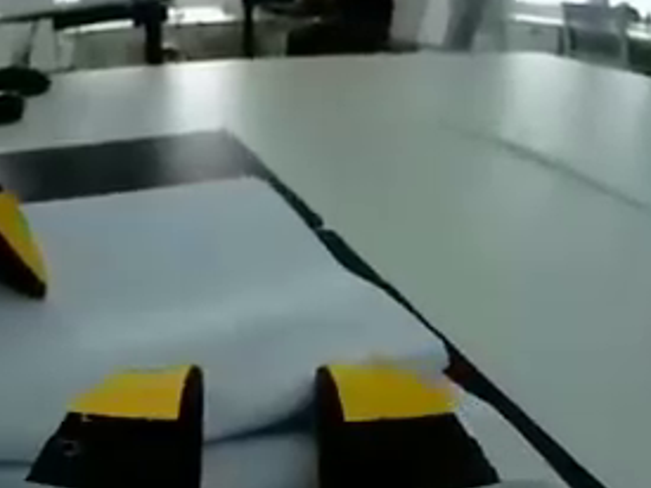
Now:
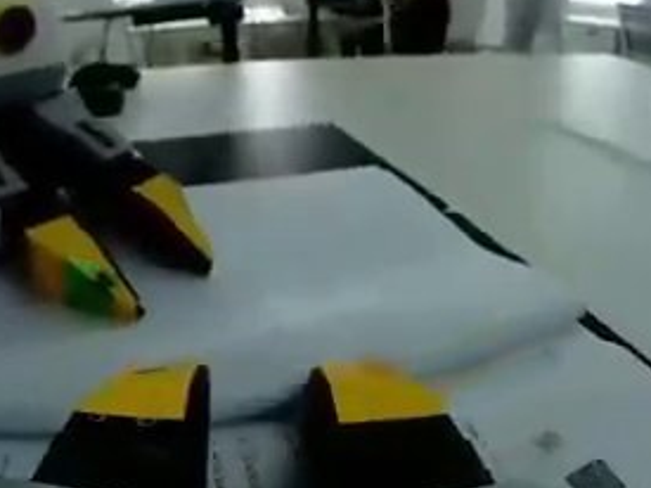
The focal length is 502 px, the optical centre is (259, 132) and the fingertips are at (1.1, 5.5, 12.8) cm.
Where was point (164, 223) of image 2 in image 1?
out of view
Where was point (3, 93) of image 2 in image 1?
out of view
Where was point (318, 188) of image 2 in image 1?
[191, 201]
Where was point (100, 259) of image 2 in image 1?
out of view
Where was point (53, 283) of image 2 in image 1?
out of view
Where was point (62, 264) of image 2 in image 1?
out of view
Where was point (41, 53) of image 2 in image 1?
out of view
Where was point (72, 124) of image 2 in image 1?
out of view
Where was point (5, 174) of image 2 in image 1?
out of view
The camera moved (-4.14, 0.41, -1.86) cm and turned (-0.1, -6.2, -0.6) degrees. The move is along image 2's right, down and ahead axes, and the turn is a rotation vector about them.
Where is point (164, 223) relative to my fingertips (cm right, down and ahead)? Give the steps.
Same point in image 1: out of view, so can't triangulate
Depth ~ 21.0 cm
Right of the camera ~ -4.1 cm
Down from the camera ~ 3.9 cm
Offset = (right, down, depth) - fingertips = (-4.1, 3.9, 21.0) - (1.1, 5.5, 12.8) = (-5.2, -1.6, 8.2) cm
Between the fingers? no
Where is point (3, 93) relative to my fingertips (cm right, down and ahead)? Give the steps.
Same point in image 1: out of view, so can't triangulate
Depth ~ 22.4 cm
Right of the camera ~ -12.6 cm
Down from the camera ~ -1.9 cm
Offset = (right, down, depth) - fingertips = (-12.6, -1.9, 22.4) - (1.1, 5.5, 12.8) = (-13.7, -7.4, 9.6) cm
Between the fingers? no
